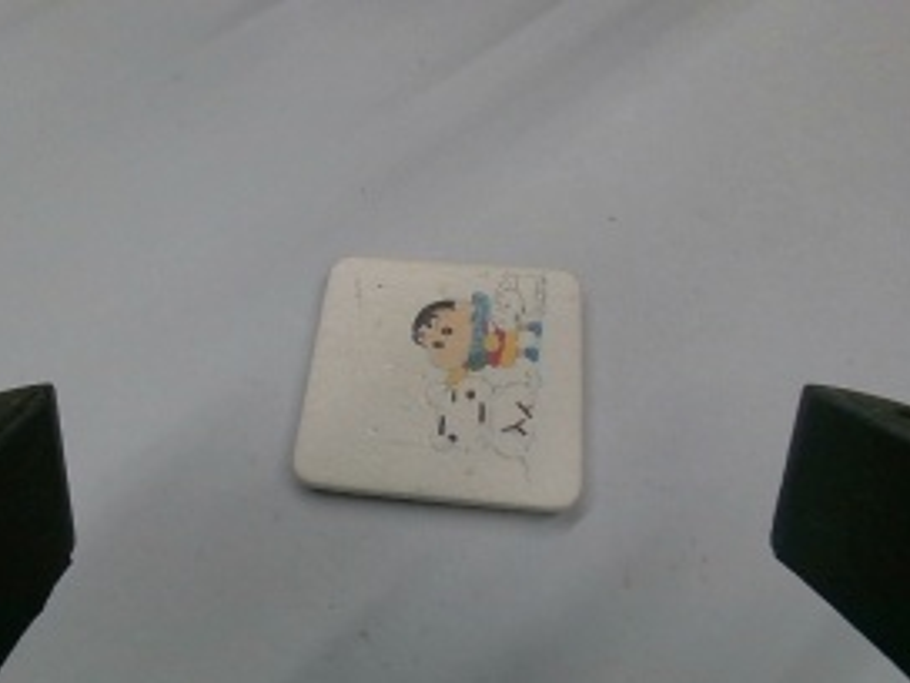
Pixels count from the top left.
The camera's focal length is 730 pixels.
> is the square white card located at (x=443, y=396) thinner than 4.5 centimetres across
no
